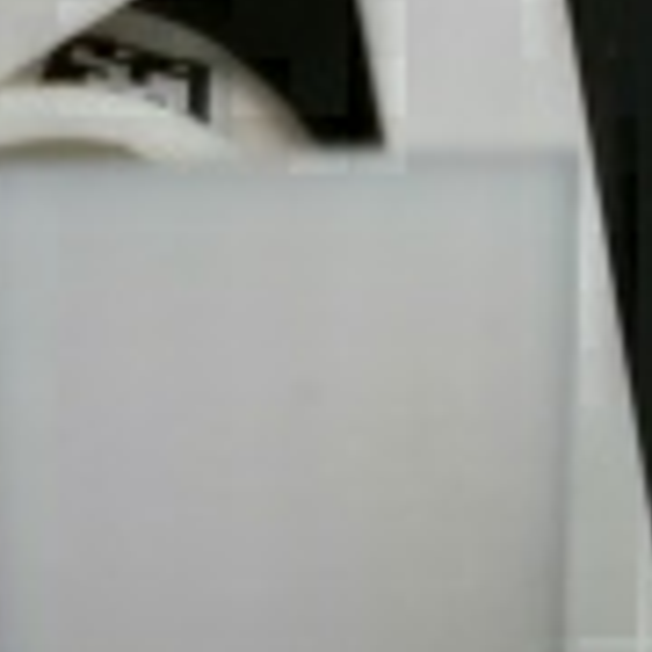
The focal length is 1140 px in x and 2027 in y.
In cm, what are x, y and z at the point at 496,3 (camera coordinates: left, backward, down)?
(-1.8, -12.5, -2.0)

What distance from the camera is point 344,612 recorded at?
0.079m

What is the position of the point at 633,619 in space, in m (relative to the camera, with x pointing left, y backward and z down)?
(-0.035, -0.139, 0.019)

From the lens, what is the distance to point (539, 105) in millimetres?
127

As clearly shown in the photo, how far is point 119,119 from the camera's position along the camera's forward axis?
0.422 feet

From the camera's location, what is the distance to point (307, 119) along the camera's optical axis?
0.156 m

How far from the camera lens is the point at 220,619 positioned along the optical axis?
78 millimetres

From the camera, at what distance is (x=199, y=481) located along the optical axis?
7.7 cm

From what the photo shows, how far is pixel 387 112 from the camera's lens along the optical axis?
12.7 cm

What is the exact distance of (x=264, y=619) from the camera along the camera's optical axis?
0.078 meters

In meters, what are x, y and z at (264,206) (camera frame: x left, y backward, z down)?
(0.004, -0.074, -0.004)

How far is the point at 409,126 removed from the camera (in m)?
0.127
